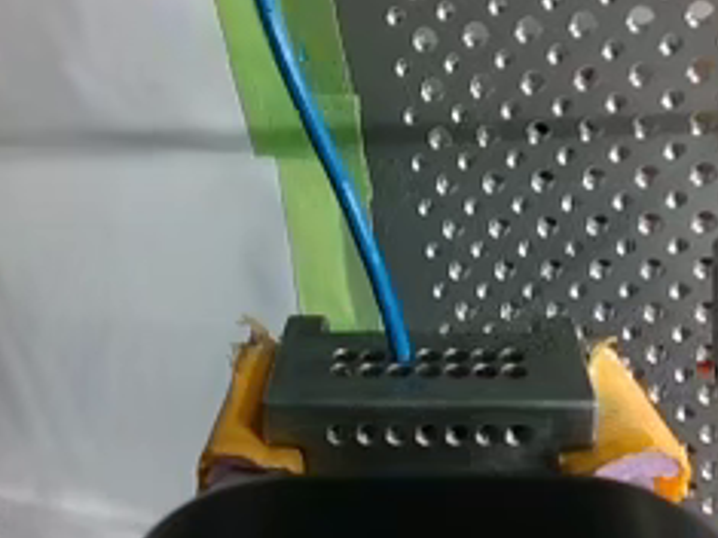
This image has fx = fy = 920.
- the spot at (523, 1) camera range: 0.330 m.
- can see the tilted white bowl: No.
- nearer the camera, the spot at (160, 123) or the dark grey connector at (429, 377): The dark grey connector at (429, 377).
